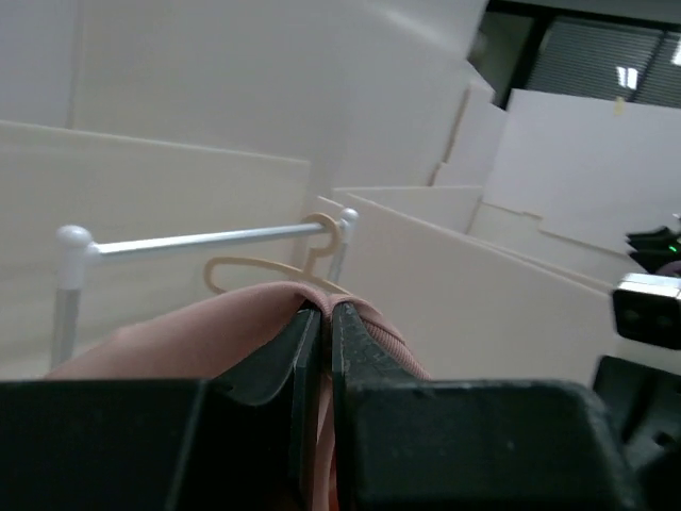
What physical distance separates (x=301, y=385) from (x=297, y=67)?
0.791 m

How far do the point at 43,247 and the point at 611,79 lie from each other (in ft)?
10.802

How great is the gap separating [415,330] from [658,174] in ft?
4.306

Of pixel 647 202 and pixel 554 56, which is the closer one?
pixel 647 202

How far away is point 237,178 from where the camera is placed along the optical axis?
0.770 m

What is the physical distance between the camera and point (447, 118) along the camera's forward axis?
1.438 metres

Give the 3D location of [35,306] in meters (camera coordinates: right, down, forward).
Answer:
(-0.450, 0.065, 0.602)

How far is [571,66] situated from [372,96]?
2.544m

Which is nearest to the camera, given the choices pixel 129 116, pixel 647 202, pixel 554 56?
pixel 129 116

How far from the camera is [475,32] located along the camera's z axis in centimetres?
133.2

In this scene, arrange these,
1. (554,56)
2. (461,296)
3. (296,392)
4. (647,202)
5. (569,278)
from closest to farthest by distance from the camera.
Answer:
(296,392)
(569,278)
(461,296)
(647,202)
(554,56)

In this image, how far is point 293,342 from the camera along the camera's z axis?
100 millimetres

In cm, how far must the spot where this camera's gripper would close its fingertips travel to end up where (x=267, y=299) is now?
2.3

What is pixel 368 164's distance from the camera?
112.4 centimetres

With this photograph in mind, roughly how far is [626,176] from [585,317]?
4.003 ft

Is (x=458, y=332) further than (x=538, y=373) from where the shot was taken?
Yes

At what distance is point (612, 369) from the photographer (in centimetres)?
25.5

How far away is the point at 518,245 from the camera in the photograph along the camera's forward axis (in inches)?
74.26

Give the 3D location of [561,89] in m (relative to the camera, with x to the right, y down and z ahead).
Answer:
(1.528, -1.203, 2.893)

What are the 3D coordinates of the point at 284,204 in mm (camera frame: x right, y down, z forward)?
(-129, -124, 911)

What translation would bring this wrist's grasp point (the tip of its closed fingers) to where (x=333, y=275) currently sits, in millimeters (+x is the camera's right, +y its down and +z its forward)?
(-14, 10, 663)

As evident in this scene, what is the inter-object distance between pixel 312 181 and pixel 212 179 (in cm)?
27.4

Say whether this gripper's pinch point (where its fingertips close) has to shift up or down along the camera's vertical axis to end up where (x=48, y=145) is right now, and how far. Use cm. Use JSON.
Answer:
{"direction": "up", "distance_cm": 16.0}

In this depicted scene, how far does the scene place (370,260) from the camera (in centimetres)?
95.2

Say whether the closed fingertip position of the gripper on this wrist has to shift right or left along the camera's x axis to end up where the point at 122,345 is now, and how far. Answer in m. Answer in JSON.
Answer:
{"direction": "left", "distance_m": 0.089}

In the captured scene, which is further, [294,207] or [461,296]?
[294,207]

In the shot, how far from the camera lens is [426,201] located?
1309mm
